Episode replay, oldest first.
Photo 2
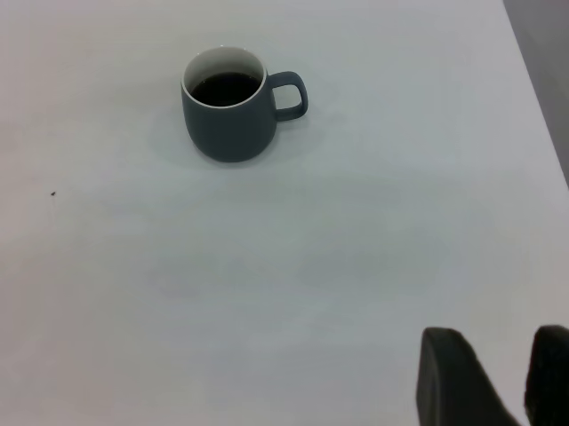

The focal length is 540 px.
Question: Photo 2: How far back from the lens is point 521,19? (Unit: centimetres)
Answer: Close to 81.7 cm.

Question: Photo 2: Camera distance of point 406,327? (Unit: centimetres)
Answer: About 48.2 cm from the camera.

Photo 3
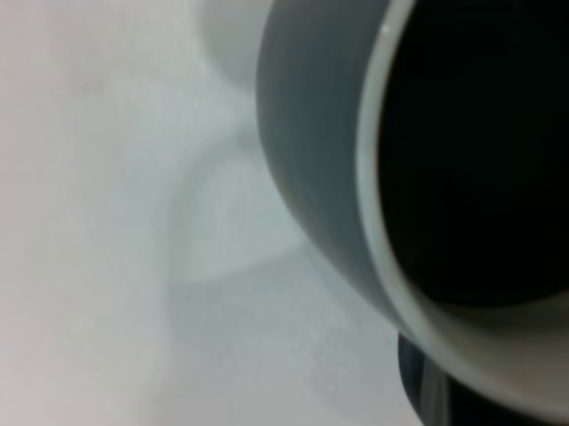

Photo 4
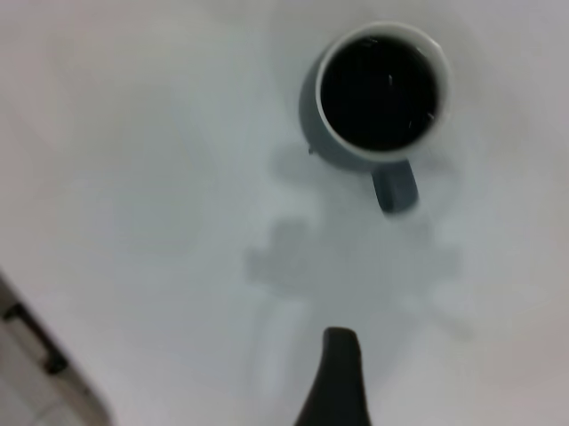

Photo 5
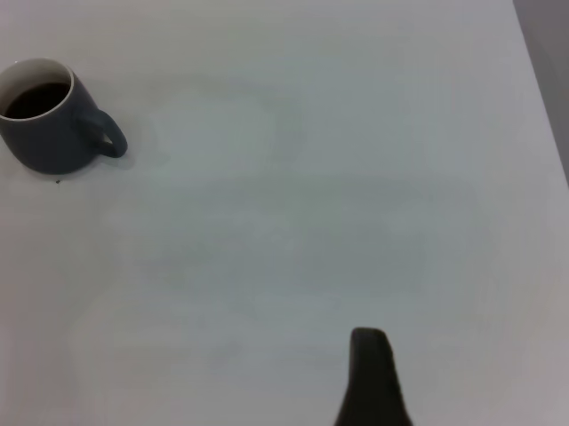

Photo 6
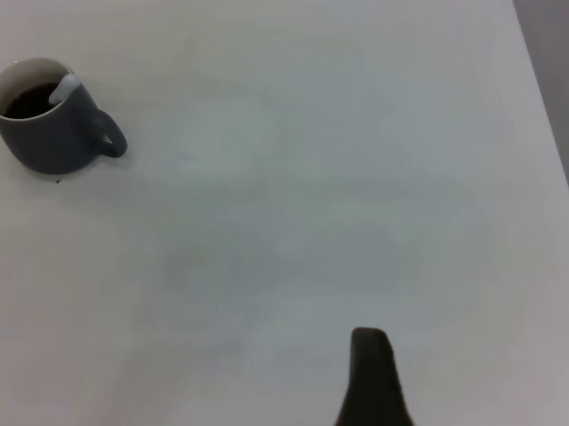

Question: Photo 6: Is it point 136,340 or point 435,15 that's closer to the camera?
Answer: Point 136,340, I think.

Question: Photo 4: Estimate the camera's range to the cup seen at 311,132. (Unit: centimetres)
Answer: It's 41.4 cm away.

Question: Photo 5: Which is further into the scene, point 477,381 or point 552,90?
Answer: Point 552,90 is deeper.

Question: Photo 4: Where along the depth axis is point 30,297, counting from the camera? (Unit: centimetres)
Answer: It's about 41.9 cm away.

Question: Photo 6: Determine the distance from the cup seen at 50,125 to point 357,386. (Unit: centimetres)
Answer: 48.7 cm

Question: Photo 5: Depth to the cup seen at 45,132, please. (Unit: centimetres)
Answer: The depth is 51.6 cm.

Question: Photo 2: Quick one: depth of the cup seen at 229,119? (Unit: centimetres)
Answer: That's 51.5 cm.

